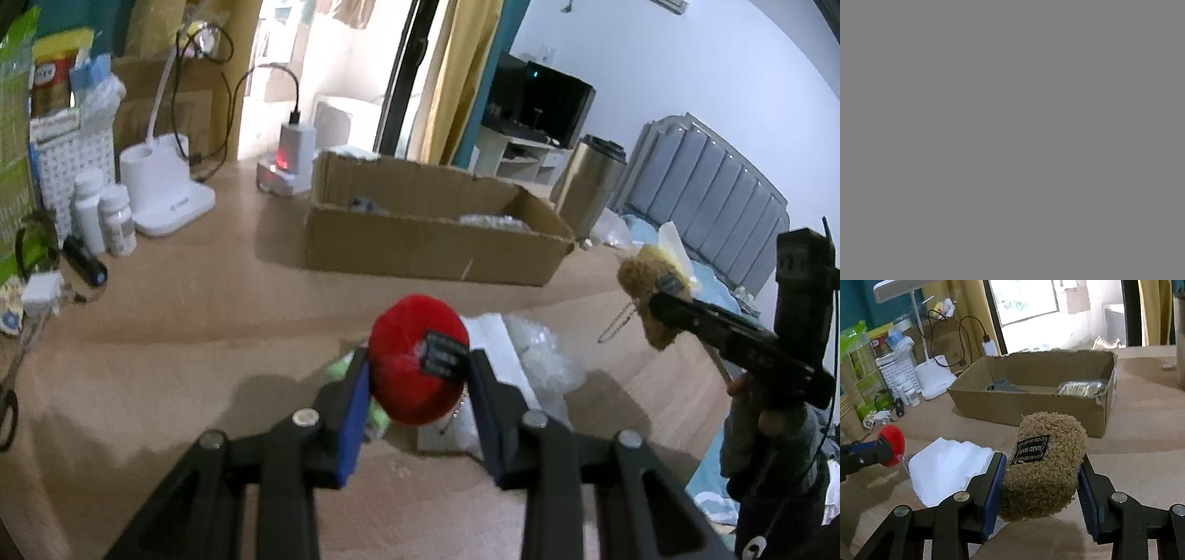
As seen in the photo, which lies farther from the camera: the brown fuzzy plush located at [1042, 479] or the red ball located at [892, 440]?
the red ball
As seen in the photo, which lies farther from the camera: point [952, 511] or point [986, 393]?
point [986, 393]
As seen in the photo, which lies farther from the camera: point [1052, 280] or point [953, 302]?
point [1052, 280]
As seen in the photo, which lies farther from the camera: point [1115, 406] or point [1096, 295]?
point [1096, 295]
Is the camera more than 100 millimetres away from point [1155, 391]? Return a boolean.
true
